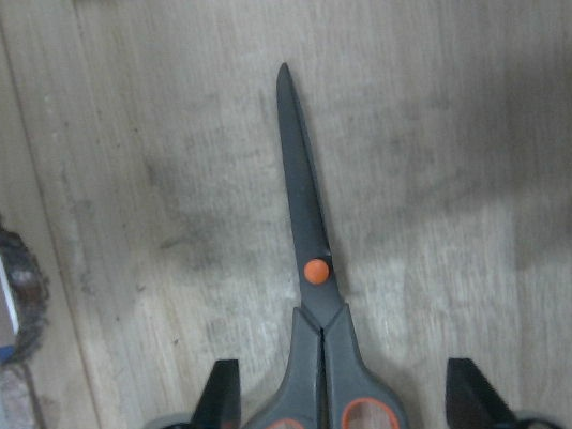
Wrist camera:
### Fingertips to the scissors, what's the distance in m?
The scissors lies roughly 0.044 metres from the fingertips.

